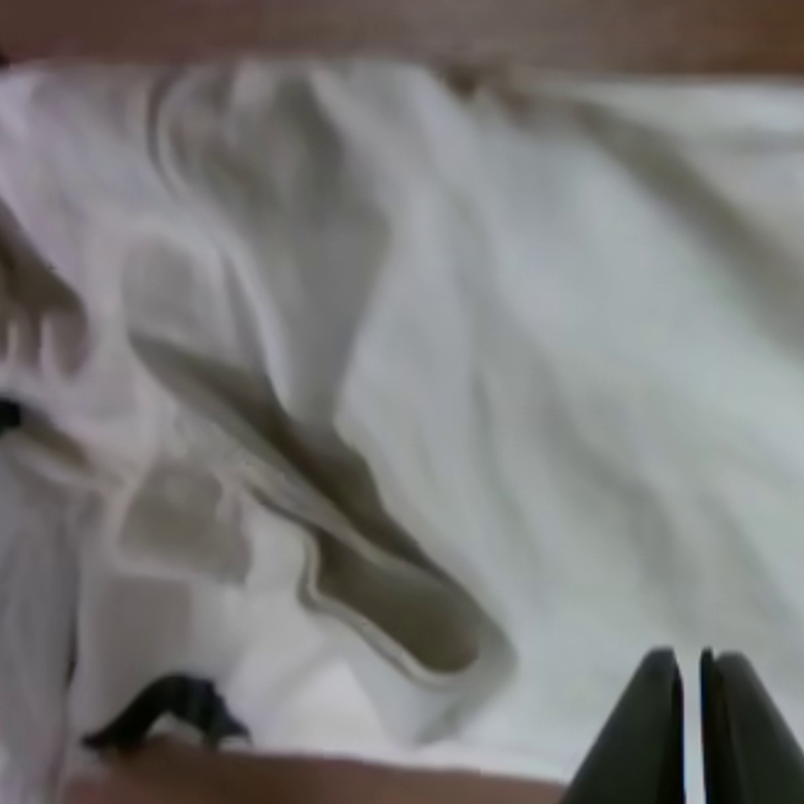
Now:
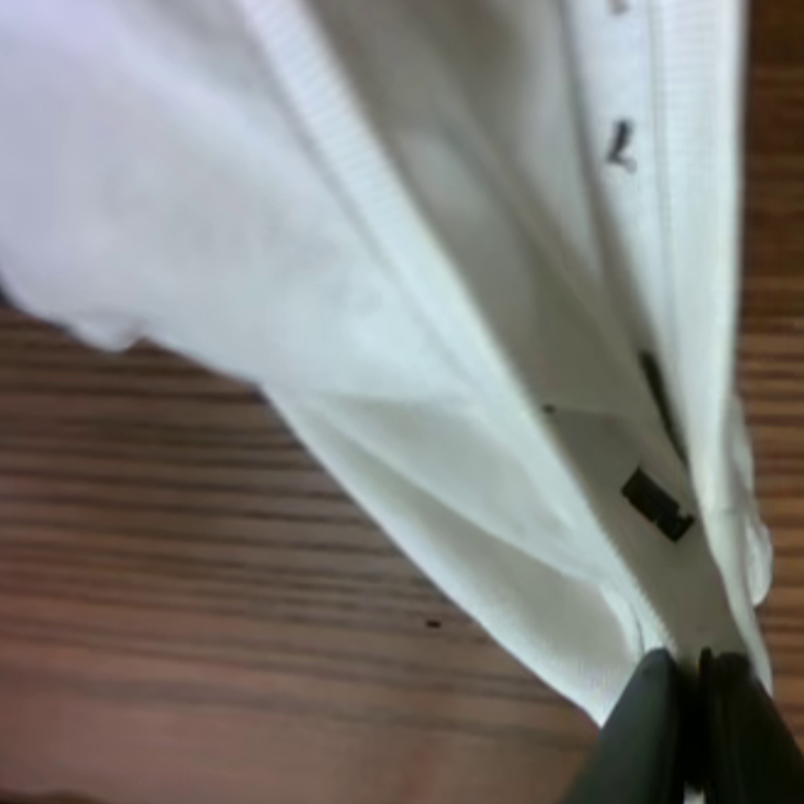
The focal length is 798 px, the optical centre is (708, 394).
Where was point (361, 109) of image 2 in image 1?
out of view
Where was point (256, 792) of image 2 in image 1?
out of view
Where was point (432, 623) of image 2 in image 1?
out of view
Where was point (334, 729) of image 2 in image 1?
out of view
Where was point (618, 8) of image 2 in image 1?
out of view
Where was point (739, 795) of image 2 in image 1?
on the gripper
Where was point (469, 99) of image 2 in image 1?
out of view
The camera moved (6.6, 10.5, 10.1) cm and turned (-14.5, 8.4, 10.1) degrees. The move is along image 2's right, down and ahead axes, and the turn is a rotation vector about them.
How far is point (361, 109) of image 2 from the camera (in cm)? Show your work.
Match in image 1: out of view, so can't triangulate
Depth ≈ 11.2 cm
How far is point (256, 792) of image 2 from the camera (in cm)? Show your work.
Match in image 1: out of view, so can't triangulate
Depth ≈ 26.4 cm
